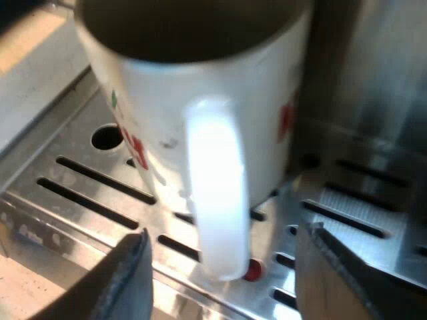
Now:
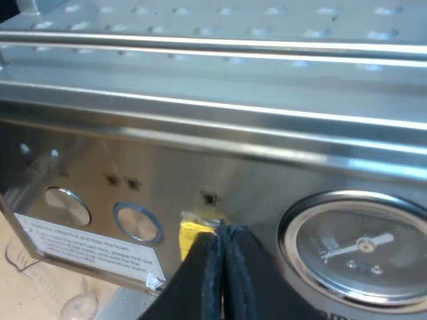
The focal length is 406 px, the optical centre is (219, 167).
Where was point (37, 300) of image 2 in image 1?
out of view
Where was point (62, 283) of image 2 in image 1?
out of view
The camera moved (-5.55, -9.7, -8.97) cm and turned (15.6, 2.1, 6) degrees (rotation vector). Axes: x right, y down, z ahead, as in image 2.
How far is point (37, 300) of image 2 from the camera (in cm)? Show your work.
In image 1: out of view, so can't triangulate
Depth ≈ 46.6 cm
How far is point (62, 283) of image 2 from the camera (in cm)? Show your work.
In image 1: out of view, so can't triangulate
Depth ≈ 47.9 cm
